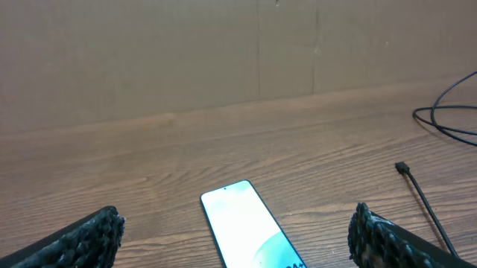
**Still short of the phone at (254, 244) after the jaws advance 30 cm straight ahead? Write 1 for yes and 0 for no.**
0

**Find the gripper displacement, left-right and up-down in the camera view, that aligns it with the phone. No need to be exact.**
2 cm to the right, 15 cm down

